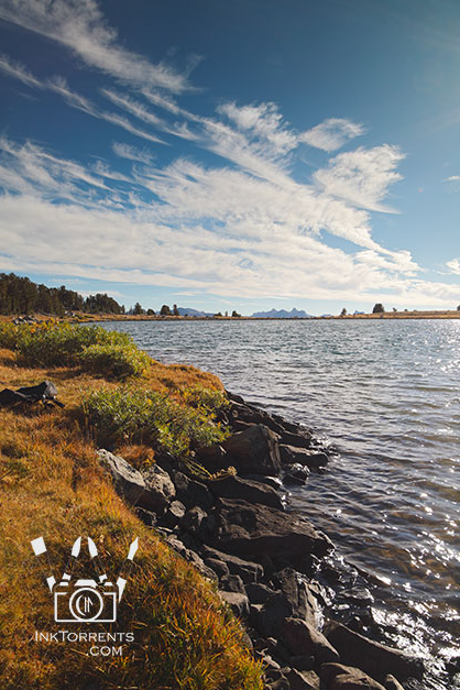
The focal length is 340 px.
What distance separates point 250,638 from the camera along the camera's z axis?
5.25 meters

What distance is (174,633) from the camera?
13.6ft

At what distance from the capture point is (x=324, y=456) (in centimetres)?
1397

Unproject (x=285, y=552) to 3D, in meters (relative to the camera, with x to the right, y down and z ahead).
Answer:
(1.33, 4.99, 8.17)

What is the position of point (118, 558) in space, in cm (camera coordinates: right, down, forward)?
(-161, 309, 491)

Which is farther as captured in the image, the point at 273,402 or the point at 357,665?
the point at 273,402

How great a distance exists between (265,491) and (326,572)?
109 inches

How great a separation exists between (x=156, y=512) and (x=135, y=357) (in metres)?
10.6

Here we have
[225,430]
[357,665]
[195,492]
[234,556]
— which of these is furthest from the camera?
[225,430]

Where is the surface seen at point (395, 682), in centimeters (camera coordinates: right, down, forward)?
(248, 506, 513)

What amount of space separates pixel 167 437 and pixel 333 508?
5.59m

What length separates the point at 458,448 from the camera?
48.7ft

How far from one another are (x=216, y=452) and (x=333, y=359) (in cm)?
3294

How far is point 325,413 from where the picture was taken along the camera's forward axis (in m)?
20.4

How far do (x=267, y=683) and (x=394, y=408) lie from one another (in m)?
18.7

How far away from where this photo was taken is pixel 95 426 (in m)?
9.78

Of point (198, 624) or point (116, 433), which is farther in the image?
point (116, 433)

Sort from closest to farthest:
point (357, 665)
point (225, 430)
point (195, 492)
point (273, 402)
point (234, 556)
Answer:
point (357, 665) → point (234, 556) → point (195, 492) → point (225, 430) → point (273, 402)

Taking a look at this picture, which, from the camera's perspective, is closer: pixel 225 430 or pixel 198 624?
pixel 198 624

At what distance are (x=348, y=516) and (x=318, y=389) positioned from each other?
54.0 feet

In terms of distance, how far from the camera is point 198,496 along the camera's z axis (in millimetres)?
9397

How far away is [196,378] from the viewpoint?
2014 cm

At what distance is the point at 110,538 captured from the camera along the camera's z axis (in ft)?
17.0
